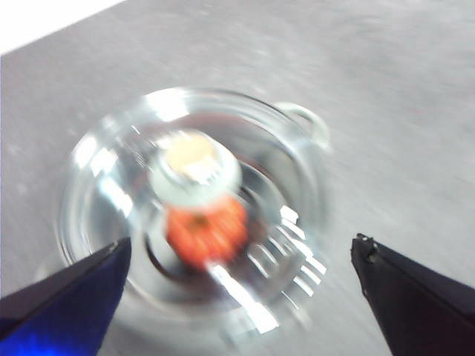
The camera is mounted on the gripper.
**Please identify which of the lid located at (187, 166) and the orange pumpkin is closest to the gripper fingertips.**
lid

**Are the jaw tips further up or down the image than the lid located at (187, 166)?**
down

